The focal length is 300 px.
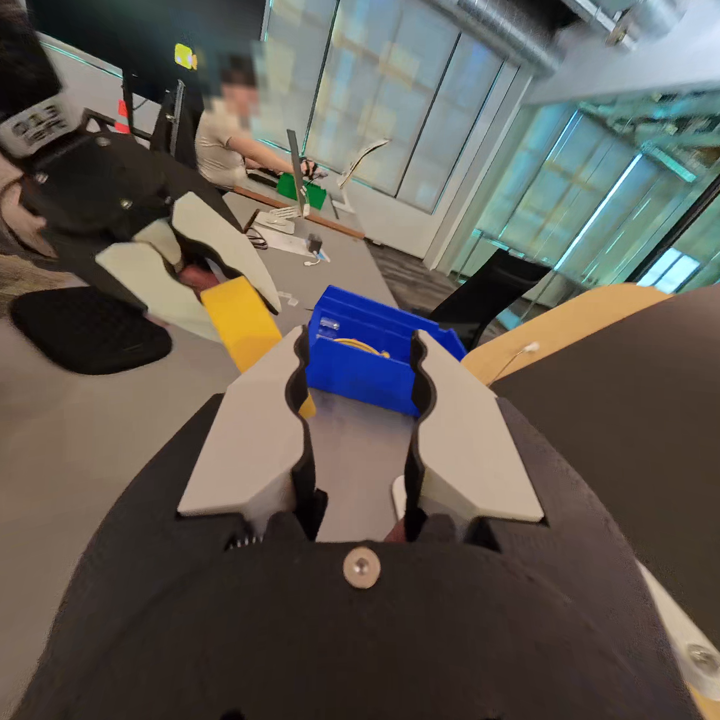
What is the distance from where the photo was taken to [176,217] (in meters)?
0.19

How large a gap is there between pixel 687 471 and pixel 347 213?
2.29 m

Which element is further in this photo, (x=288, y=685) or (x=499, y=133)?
(x=499, y=133)

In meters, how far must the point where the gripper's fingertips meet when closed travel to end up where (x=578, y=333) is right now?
0.29

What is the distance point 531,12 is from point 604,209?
2.95 meters

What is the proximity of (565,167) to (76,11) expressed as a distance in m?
5.90

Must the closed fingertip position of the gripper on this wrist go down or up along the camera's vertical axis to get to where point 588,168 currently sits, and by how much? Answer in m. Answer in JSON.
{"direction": "up", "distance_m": 3.009}

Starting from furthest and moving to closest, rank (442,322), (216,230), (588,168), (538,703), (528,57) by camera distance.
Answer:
(588,168)
(528,57)
(442,322)
(216,230)
(538,703)

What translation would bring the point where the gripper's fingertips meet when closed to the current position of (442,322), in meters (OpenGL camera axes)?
(0.376, 0.155, -1.224)

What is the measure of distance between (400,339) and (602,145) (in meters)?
6.24

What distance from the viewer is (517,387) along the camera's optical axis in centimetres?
30.3

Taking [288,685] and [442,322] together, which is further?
[442,322]

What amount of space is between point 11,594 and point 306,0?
17.714ft

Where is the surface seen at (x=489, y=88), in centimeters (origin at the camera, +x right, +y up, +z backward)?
(180.0, 376.3, -418.4)

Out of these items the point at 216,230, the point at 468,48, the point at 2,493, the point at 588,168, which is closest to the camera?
the point at 216,230

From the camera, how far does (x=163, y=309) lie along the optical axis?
0.576ft

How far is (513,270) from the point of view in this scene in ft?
3.84

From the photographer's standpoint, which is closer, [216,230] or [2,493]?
[216,230]

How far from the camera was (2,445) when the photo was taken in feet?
0.88

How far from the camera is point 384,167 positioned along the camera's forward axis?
4565 mm

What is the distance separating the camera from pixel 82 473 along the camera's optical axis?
10.74 inches

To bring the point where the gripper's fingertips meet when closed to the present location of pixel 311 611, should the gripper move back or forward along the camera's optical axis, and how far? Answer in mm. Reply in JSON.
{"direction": "back", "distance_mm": 108}

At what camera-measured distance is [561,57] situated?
3515 millimetres

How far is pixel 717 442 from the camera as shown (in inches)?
8.68

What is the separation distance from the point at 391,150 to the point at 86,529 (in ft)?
17.53

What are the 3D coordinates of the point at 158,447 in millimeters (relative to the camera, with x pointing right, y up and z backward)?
(-212, -92, -317)

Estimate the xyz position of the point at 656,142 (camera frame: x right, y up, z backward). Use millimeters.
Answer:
(3926, 2883, -4001)
